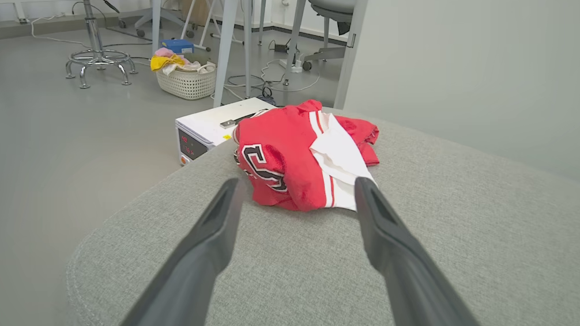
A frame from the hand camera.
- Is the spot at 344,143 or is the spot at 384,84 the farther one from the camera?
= spot at 384,84
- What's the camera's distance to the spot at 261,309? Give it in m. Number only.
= 0.210
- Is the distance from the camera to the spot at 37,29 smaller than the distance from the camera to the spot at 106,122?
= no
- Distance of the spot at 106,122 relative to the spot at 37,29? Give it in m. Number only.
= 1.733
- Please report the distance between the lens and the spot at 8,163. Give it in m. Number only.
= 0.886
